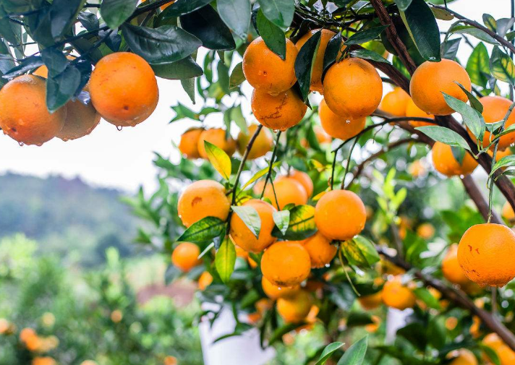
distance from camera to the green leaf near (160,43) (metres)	0.659
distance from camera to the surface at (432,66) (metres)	0.685
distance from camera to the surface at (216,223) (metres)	0.777
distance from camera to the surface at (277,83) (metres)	0.689
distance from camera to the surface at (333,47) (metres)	0.684
